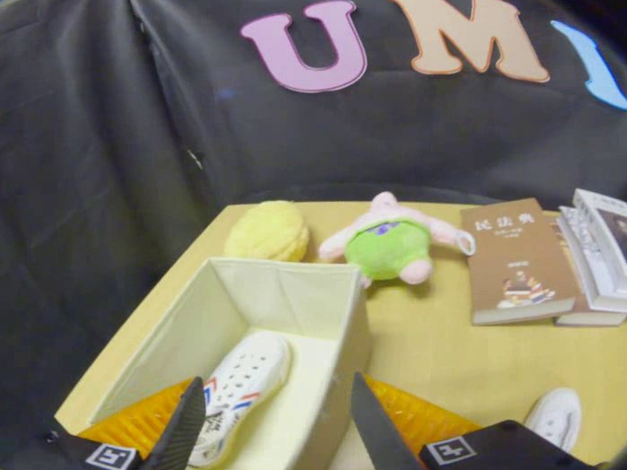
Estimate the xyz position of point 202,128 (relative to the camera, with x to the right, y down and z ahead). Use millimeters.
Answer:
(-330, -390, 817)

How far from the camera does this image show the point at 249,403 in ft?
0.884

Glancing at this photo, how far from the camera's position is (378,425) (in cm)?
9.1

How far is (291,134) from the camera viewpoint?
787 mm

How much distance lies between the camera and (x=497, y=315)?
333mm

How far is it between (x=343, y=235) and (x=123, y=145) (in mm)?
673

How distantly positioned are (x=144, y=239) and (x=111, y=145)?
13.18 inches

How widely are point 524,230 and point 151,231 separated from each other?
3.003ft

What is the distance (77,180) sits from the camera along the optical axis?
1.840 feet

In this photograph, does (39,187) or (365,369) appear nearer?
(365,369)

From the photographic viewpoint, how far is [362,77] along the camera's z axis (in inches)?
24.47

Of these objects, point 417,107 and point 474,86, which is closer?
point 474,86

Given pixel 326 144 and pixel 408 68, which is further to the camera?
pixel 326 144

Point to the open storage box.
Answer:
(317, 308)

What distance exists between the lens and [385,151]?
2.399 feet

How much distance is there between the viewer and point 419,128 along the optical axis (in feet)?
2.151

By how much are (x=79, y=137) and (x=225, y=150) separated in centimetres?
45.6

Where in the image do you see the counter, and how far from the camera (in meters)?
[462, 358], 0.324 meters

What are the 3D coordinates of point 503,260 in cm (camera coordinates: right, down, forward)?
(30.0, 3.4, 39.2)
